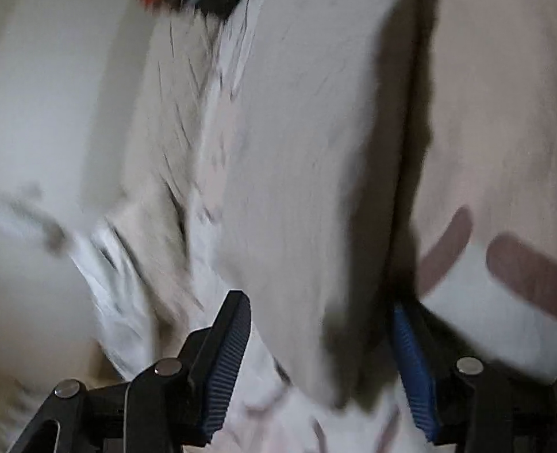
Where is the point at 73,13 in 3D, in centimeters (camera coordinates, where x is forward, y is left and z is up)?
(115.2, 93.5, 90.6)

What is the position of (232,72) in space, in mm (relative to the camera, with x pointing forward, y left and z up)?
(582, 86, 270)

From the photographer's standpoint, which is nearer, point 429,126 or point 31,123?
point 429,126

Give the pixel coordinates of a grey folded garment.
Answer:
(319, 115)

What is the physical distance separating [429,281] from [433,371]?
3.1 cm

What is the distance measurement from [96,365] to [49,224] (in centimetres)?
57.5

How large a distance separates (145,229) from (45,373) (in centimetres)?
105.2

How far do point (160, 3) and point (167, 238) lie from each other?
56.0 centimetres

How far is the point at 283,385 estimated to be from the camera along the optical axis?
0.202 m

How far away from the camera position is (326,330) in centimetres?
11.6

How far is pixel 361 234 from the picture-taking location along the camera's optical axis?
10.9 cm

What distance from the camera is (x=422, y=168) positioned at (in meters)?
0.100

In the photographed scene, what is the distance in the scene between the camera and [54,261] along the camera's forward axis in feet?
4.078

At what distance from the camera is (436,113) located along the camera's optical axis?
0.312ft

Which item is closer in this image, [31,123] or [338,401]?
[338,401]

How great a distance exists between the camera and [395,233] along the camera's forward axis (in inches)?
4.38

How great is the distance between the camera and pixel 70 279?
1272mm

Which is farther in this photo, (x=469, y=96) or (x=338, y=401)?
(x=338, y=401)
